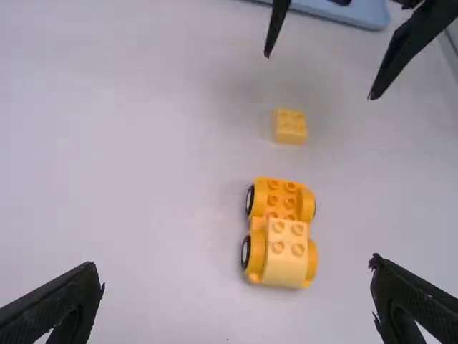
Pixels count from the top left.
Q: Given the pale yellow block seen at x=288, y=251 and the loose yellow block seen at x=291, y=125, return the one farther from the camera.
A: loose yellow block
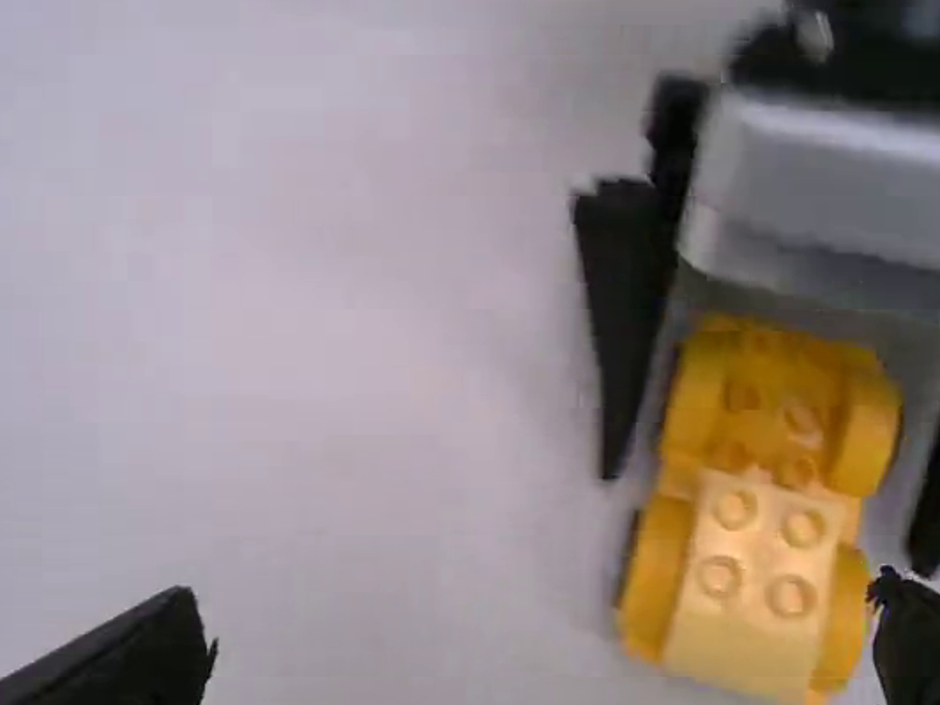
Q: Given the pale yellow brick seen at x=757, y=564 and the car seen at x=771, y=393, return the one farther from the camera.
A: car
